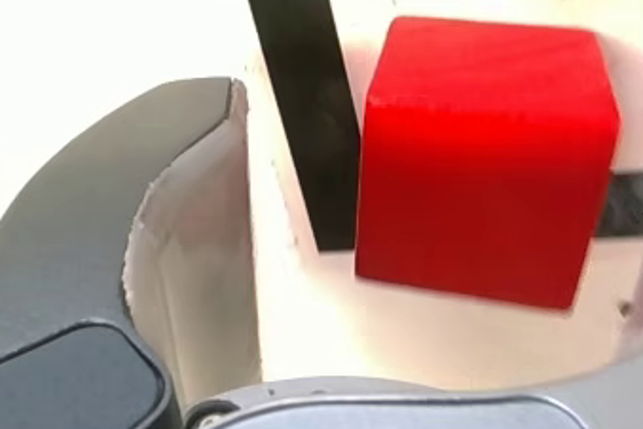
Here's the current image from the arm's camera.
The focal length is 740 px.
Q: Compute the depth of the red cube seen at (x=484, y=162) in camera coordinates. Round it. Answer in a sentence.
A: Relative to the camera, the red cube seen at (x=484, y=162) sits at a depth of 12 cm.
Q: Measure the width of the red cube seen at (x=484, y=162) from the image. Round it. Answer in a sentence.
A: In reality, the red cube seen at (x=484, y=162) is 4 cm wide.
